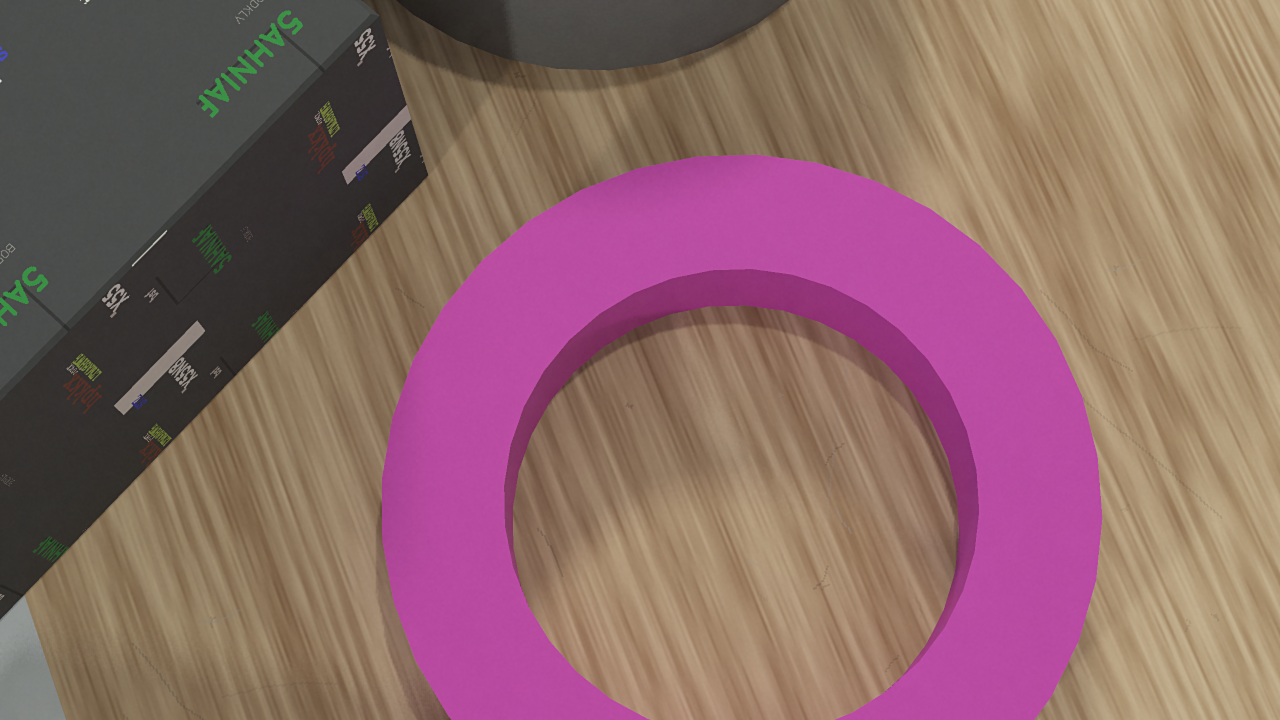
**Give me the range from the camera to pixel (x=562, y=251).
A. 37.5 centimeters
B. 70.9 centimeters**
A.

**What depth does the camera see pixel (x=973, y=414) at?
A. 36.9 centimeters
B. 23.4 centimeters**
A.

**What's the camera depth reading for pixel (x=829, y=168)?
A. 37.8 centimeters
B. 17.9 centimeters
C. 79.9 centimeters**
A.

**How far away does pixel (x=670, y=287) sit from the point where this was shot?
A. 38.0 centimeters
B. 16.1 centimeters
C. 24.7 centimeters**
A.

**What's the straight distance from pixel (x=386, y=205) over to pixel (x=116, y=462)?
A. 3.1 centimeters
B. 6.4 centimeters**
B.

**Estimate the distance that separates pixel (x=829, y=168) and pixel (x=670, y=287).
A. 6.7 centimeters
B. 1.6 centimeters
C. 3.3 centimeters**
C.

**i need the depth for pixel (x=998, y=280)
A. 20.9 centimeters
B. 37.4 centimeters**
B.

